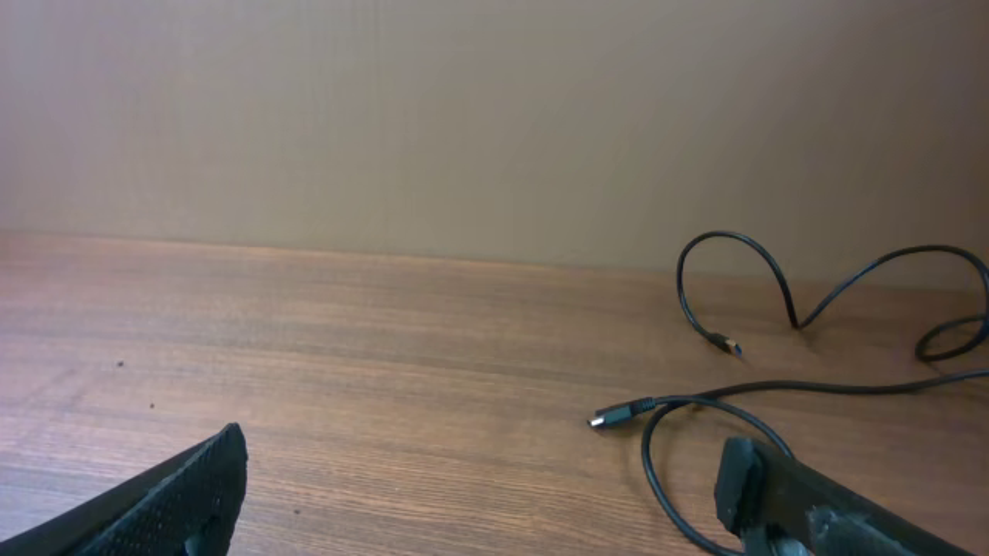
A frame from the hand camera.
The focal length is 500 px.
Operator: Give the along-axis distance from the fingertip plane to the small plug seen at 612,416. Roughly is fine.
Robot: Approx. 22 cm
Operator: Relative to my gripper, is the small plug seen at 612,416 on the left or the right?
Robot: Right
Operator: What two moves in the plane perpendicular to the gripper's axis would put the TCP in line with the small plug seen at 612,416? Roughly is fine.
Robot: Right: 9 cm, then down: 18 cm
